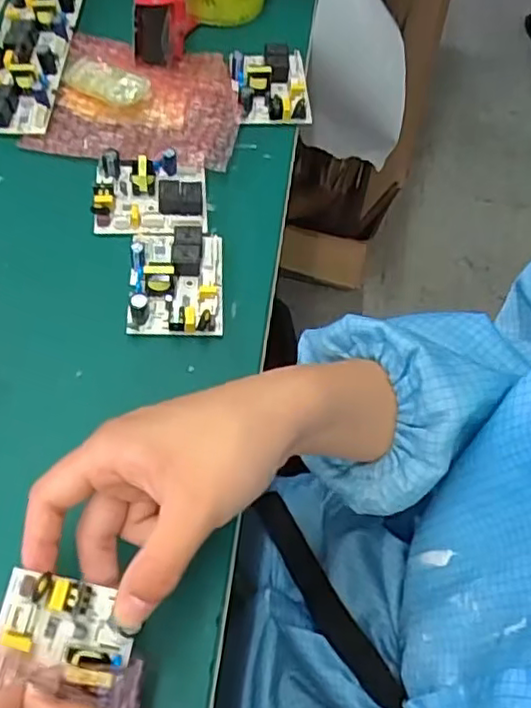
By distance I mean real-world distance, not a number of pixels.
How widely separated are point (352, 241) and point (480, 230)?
444 mm

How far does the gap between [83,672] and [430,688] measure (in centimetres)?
18.1

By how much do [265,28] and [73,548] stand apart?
52.0cm

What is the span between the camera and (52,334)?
0.417m

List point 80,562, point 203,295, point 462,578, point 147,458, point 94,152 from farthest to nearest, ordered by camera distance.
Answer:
point 94,152
point 203,295
point 462,578
point 80,562
point 147,458

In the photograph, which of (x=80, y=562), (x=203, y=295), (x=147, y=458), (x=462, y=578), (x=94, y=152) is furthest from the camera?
(x=94, y=152)

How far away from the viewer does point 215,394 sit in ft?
0.998

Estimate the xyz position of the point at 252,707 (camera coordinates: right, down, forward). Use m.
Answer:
(-0.011, 0.272, 0.510)

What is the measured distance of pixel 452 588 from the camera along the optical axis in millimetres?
353

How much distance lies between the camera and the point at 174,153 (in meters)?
0.472

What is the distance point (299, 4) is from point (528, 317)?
432 mm

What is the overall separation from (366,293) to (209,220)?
0.951m

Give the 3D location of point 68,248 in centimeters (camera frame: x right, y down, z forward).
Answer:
(-13.9, -7.5, 45.1)

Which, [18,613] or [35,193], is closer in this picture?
[18,613]

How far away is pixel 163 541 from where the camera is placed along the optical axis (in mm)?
277

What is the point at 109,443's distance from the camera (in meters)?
0.289

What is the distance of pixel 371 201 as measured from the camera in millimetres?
1153

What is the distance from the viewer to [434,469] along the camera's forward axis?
1.042 feet

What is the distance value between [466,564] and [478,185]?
5.072ft

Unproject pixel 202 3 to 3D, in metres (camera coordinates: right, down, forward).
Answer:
(-0.056, -0.310, 0.567)

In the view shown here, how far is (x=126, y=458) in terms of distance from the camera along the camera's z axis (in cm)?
28.6

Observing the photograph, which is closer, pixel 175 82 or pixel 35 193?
pixel 35 193

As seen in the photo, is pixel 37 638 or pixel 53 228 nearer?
pixel 37 638
